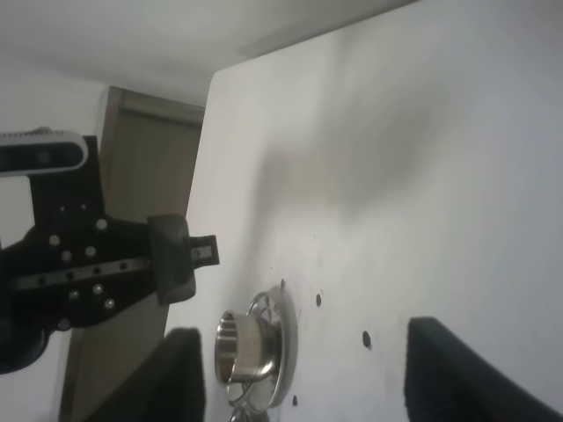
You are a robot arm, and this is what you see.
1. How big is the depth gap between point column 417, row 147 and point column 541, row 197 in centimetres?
~8.2 cm
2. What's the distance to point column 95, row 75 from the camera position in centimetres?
~81.5 cm
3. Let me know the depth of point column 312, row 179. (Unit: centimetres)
~41.7 cm
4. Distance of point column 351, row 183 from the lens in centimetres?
~35.9 cm
